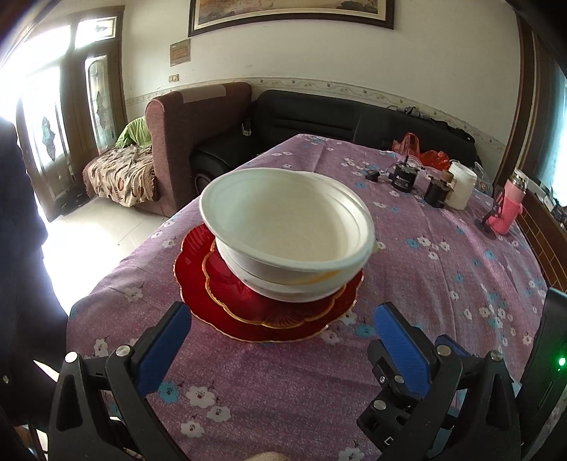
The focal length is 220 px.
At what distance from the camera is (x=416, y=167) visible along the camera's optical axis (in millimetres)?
462

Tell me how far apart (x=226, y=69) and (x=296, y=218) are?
2140 mm

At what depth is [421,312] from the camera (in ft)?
0.768

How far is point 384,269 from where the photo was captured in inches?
11.32

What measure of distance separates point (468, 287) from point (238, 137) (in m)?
1.568

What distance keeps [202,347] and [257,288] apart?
9.1 centimetres

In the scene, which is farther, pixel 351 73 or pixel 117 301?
pixel 351 73

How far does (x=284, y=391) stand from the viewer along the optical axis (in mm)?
164

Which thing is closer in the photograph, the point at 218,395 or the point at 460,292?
the point at 218,395

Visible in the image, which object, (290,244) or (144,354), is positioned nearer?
(144,354)

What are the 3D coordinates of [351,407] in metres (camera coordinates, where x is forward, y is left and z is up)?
(0.153, -0.064, -0.158)

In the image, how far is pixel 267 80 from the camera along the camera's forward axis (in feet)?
5.070

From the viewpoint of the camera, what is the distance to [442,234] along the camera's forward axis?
0.353m

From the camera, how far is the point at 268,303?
226mm

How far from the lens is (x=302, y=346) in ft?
0.664

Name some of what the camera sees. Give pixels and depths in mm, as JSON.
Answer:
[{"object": "white bowls", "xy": [287, 227], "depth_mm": 240}, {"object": "brown armchair", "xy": [198, 131], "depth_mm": 1259}, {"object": "black sofa", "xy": [308, 120], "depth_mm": 1426}]

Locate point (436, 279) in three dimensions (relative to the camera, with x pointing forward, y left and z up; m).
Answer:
(0.273, -0.236, -0.063)

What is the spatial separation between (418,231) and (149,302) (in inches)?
17.61
